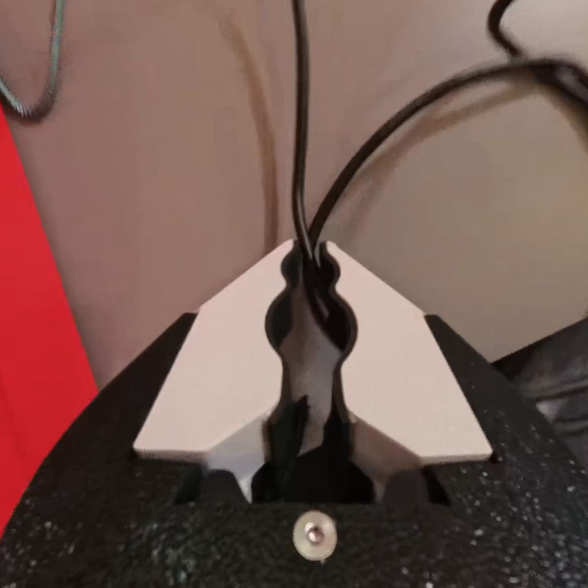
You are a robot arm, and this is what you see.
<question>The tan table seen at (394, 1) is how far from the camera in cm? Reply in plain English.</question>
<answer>That's 15.5 cm.</answer>
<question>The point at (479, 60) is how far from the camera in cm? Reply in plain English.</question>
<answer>That's 15.1 cm.</answer>
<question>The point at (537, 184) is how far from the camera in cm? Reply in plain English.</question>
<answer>That's 15.2 cm.</answer>
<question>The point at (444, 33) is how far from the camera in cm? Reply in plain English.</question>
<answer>That's 15.3 cm.</answer>
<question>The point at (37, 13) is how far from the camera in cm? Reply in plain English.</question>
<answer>That's 17.6 cm.</answer>
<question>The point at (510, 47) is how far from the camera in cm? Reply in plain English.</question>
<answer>That's 14.9 cm.</answer>
